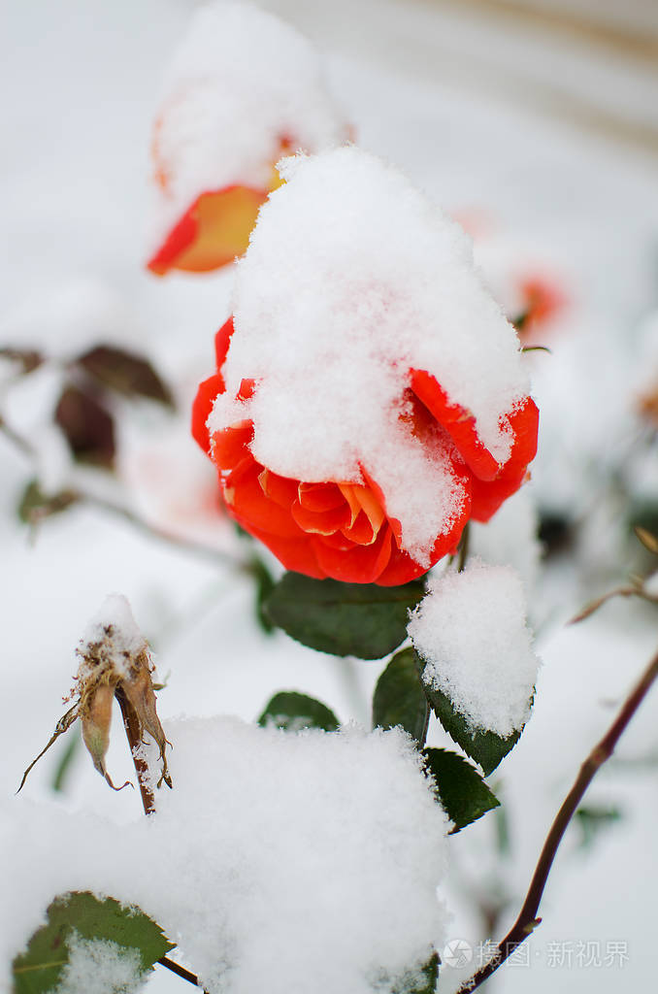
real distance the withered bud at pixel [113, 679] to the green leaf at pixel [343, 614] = 6.9 centimetres
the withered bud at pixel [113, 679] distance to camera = 21.2 centimetres
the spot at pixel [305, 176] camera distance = 22.3 centimetres
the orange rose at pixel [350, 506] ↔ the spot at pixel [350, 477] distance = 0.7 centimetres
